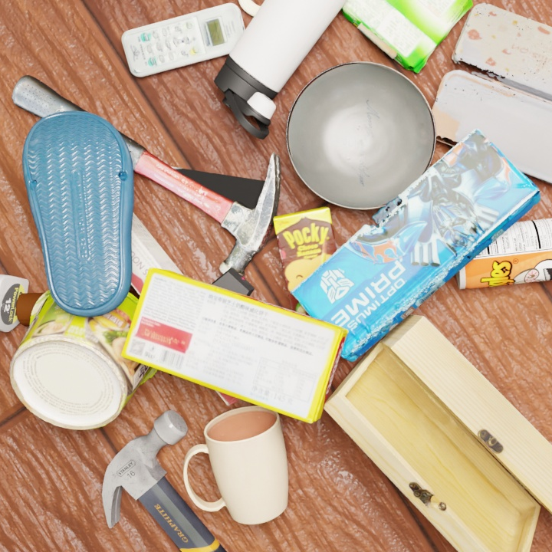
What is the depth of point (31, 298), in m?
0.767
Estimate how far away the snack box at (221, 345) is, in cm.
66.9
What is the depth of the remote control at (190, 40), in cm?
76.1
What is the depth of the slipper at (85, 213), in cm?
69.3
